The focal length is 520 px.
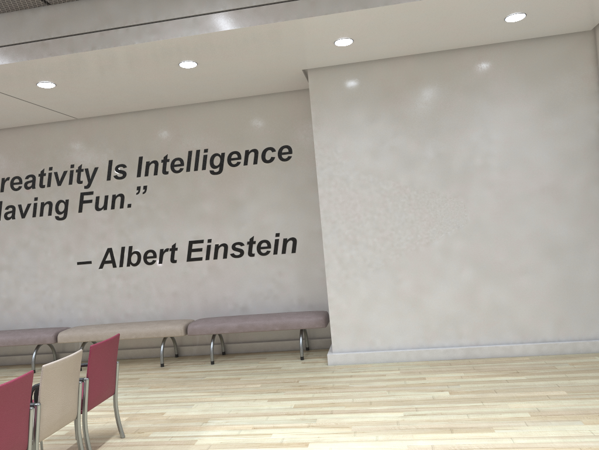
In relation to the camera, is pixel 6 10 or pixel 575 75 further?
pixel 575 75

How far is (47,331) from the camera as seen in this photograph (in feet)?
23.5

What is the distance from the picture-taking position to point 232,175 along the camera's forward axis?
7216 millimetres

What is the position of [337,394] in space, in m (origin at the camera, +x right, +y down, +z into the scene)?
(0.37, 1.64, 5.03)

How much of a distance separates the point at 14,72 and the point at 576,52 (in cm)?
601

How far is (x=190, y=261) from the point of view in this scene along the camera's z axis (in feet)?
24.0

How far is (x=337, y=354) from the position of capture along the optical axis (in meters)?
6.10

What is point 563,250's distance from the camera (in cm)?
576

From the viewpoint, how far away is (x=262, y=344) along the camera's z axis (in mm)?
7105

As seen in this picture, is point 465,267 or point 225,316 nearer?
point 465,267

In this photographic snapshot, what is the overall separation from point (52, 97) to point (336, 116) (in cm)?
348

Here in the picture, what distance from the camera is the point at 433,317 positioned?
19.6ft

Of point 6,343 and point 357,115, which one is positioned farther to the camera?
point 6,343

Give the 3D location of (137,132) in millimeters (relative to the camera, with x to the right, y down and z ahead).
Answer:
(-2325, -1327, 7431)

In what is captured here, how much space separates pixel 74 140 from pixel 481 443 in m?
6.62

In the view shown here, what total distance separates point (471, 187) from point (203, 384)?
12.3 ft

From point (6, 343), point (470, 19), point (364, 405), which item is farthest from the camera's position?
point (6, 343)

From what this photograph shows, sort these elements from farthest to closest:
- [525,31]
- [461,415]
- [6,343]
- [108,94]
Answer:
[6,343] → [108,94] → [525,31] → [461,415]

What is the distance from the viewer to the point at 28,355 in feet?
25.1

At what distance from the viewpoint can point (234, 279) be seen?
23.7 ft

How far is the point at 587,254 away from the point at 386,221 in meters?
2.22

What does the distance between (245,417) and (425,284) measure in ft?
8.46

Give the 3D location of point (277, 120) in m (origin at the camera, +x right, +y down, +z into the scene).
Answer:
(-0.30, -1.43, 7.11)
